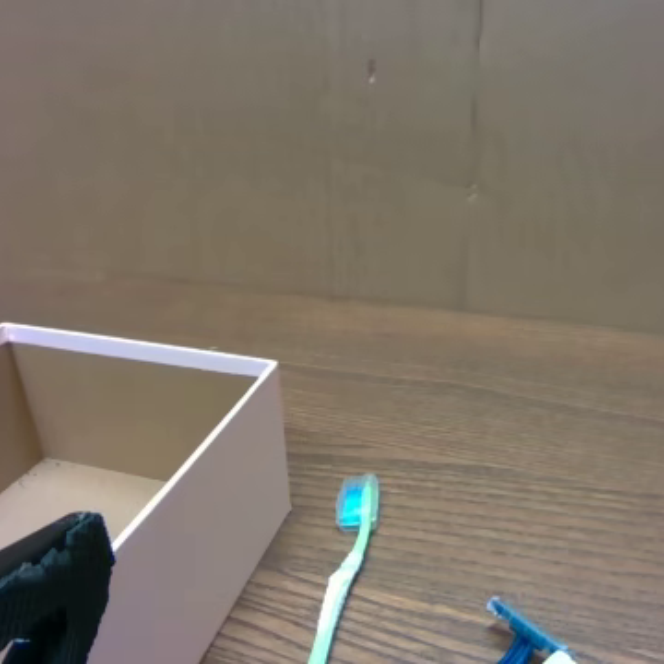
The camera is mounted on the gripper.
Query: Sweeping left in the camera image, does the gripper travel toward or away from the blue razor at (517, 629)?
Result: away from
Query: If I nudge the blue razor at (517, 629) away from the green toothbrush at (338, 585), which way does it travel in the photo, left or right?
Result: right
